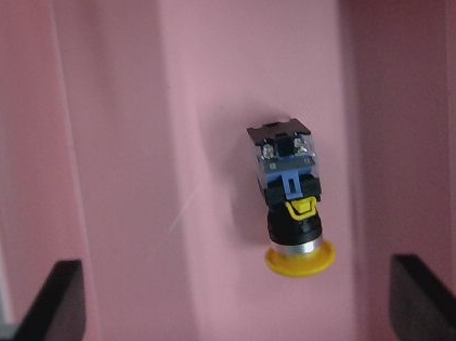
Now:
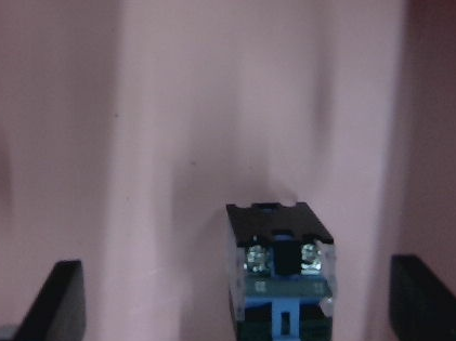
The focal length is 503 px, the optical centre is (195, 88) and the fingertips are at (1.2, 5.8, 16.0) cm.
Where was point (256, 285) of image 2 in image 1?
[270, 165]
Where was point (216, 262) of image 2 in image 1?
[247, 165]
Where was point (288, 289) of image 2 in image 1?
[289, 165]
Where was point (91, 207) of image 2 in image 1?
[163, 143]
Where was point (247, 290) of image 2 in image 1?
[265, 170]
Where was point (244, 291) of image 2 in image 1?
[264, 171]
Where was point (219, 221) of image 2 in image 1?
[244, 140]
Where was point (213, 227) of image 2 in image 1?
[242, 144]
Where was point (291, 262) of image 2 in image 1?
[288, 148]
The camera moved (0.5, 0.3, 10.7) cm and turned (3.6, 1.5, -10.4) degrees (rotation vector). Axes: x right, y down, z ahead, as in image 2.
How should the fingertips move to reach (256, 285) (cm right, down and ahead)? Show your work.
Same point in image 1: (270, 165)
Lens distortion: small
Without the rotation = (270, 165) rotated by (-3.6, -1.5, 10.4) degrees = (239, 208)
Parallax in y = 208 - 285 = -77 px
Pixels from centre = 208 - 88 = 120 px
Depth = (focal length × move down - pixels from centre × move ahead) / parallax = (503 × 0.3 - 120 × 10.7) / (-77) = (150.9 - 1284) / (-77) = -1133.1 / (-77) = 14.7 cm
Right of the camera = (x - centre x) × depth / focal length = (256 - 195) × 14.7 / 503 = 1.8 cm
Down from the camera = (y - centre y) × depth / focal length = (285 - 88) × 14.7 / 503 = 5.8 cm
Offset = (right, down, depth) - fingertips = (1.8, 5.8, 14.7) - (1.2, 5.8, 16.0) = (0.6, 0.0, -1.3) cm
Between the fingers? yes
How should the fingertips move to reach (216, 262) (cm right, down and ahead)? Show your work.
Same point in image 1: (247, 165)
Lens distortion: small
Without the rotation = (247, 165) rotated by (-3.6, -1.5, 10.4) degrees = (217, 204)
Parallax in y = 204 - 262 = -58 px
Pixels from centre = 204 - 88 = 116 px
Depth = (focal length × move down - pixels from centre × move ahead) / parallax = (503 × 0.3 - 116 × 10.7) / (-58) = (150.9 - 1241.2) / (-58) = -1090.3 / (-58) = 18.8 cm
Right of the camera = (x - centre x) × depth / focal length = (216 - 195) × 18.8 / 503 = 0.8 cm
Down from the camera = (y - centre y) × depth / focal length = (262 - 88) × 18.8 / 503 = 6.5 cm
Offset = (right, down, depth) - fingertips = (0.8, 6.5, 18.8) - (1.2, 5.8, 16.0) = (-0.4, 0.7, 2.8) cm
Between the fingers? no
